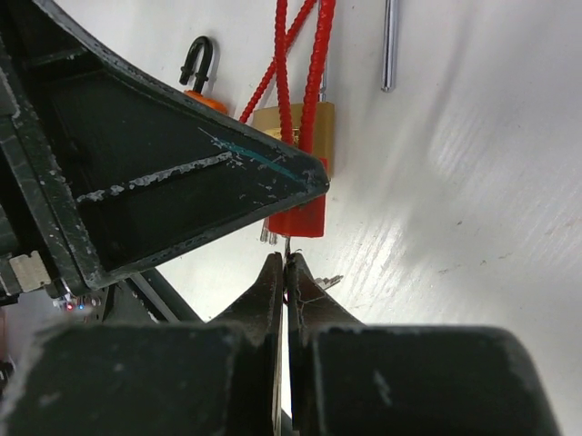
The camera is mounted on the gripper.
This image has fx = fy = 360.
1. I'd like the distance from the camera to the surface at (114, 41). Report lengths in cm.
It's 37 centimeters away.
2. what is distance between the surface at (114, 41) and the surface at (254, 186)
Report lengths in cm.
It's about 35 centimeters.
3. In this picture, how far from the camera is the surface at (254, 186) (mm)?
Maybe 118 millimeters.
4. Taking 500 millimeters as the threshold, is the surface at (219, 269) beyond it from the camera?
no
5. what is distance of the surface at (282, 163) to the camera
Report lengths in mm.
Approximately 119 millimeters.
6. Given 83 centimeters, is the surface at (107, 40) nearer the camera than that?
yes
